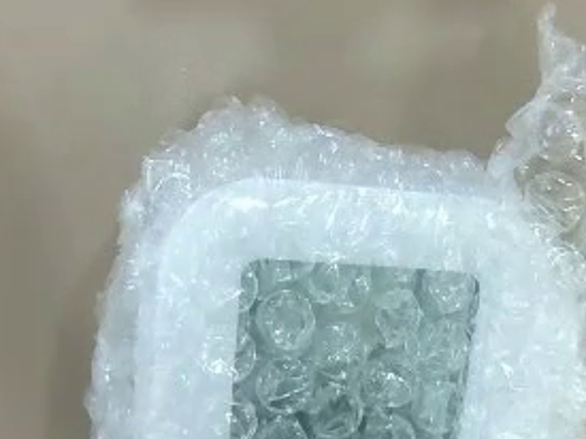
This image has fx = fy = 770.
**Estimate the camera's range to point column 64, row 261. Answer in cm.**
17.1 cm

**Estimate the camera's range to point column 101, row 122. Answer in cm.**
16.4 cm

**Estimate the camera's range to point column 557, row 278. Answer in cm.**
12.2 cm

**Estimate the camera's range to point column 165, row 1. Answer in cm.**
15.8 cm

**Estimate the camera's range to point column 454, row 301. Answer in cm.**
12.2 cm

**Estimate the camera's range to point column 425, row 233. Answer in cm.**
12.0 cm

